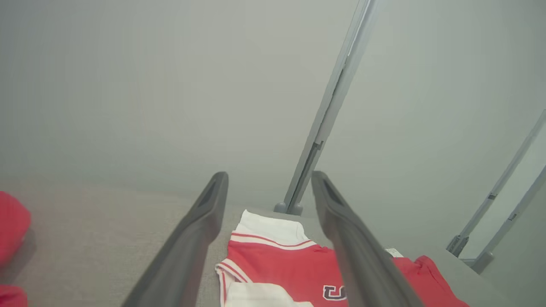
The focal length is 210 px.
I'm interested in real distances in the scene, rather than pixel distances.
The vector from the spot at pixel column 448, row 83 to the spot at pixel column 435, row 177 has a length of 15.5 inches.
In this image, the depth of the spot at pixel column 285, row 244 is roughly 13.6 inches.
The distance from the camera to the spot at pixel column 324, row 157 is 29.5 inches.
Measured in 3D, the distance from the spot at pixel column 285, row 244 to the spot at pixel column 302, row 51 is 20.1 inches.
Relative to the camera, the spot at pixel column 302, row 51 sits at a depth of 23.8 inches.
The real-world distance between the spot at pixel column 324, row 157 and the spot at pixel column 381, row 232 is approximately 18.8 inches.
